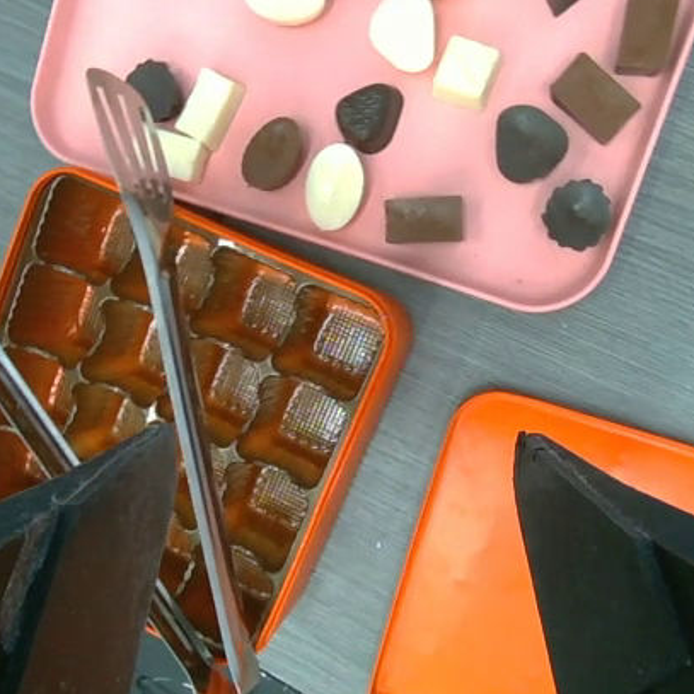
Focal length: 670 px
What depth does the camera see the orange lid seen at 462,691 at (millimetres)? 333 millimetres.
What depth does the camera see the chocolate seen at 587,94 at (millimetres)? 290 millimetres.
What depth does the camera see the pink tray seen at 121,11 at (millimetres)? 346 millimetres.
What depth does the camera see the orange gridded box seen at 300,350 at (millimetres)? 331 millimetres.
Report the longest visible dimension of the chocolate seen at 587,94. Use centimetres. 3.4 centimetres.
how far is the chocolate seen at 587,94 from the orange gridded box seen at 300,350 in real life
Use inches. 6.9 inches.
